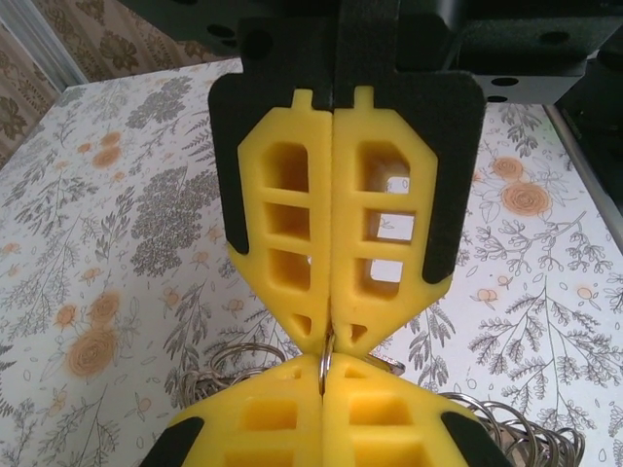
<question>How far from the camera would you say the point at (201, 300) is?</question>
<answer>The distance from the camera to the point at (201, 300) is 33.4 centimetres.</answer>
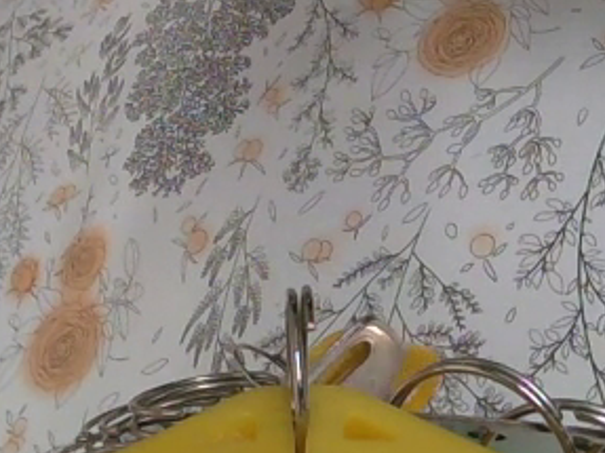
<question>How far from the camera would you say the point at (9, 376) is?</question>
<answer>The distance from the camera to the point at (9, 376) is 38.3 centimetres.</answer>
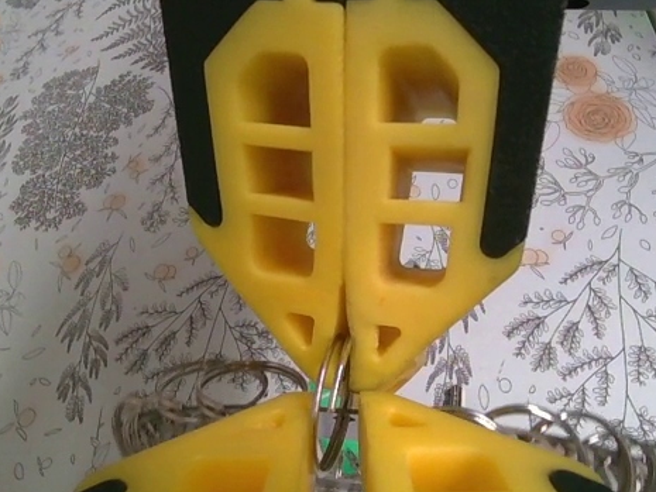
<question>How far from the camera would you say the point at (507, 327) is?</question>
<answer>The distance from the camera to the point at (507, 327) is 26.8 centimetres.</answer>
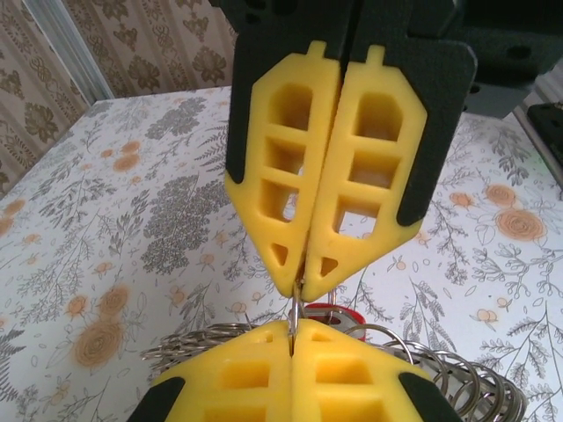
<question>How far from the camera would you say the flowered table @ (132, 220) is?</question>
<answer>The distance from the camera to the flowered table @ (132, 220) is 41.3 centimetres.</answer>
